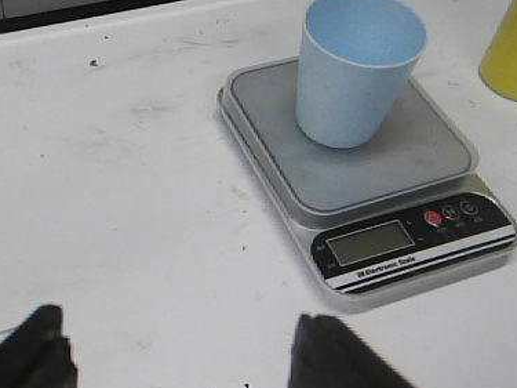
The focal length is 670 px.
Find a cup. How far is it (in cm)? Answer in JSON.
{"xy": [364, 39], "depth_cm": 44.7}
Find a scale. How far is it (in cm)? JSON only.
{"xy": [392, 218], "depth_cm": 44.6}
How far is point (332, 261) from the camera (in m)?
0.42
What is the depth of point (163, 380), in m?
0.39
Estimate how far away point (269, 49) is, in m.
0.59
